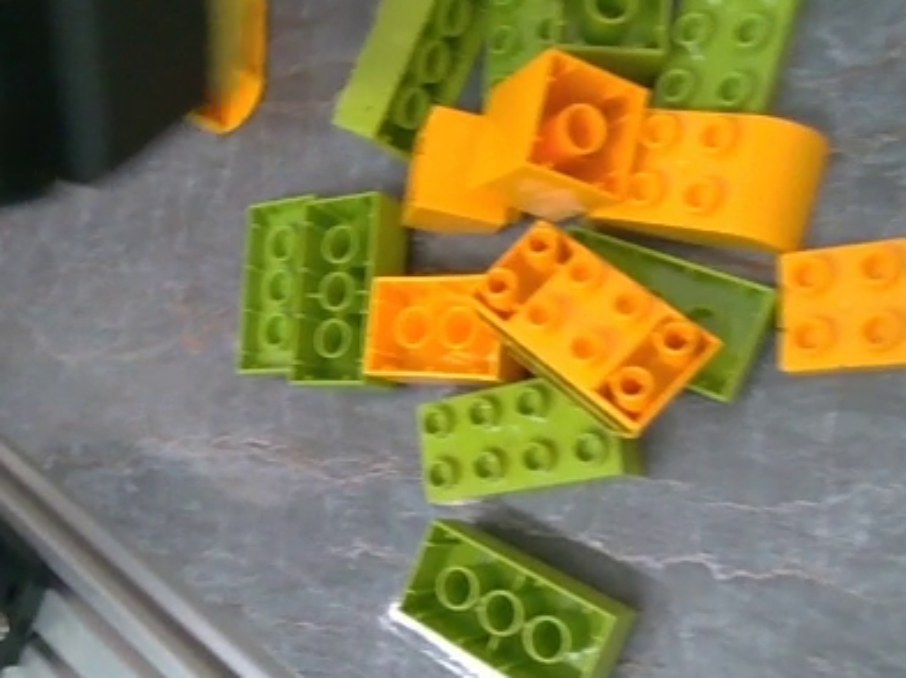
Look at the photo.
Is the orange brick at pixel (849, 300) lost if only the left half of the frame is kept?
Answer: yes
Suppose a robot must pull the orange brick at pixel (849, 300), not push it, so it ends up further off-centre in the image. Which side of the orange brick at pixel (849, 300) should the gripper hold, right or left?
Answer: right
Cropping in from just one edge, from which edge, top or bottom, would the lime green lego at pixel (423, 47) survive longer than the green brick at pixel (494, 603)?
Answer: bottom
